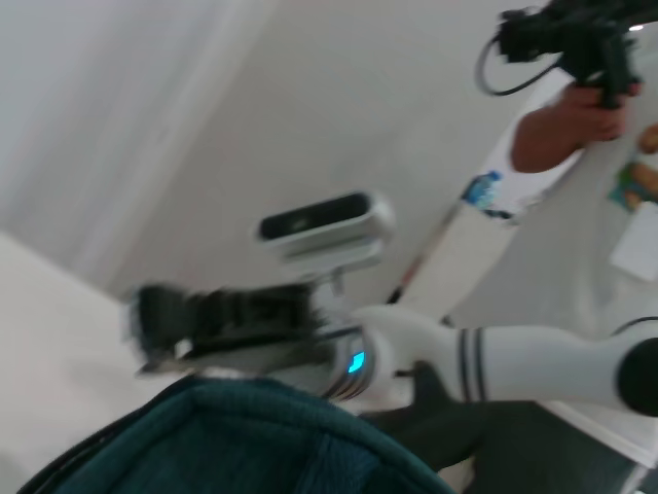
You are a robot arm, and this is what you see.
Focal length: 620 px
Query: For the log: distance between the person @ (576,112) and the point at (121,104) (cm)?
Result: 64.6 centimetres
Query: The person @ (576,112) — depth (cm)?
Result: 76.9 centimetres
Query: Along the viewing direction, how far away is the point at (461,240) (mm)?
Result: 1758 millimetres
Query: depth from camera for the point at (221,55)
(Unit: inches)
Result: 52.7 inches
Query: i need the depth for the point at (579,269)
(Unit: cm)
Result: 82.6 centimetres
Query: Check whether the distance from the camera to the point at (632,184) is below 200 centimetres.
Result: Yes
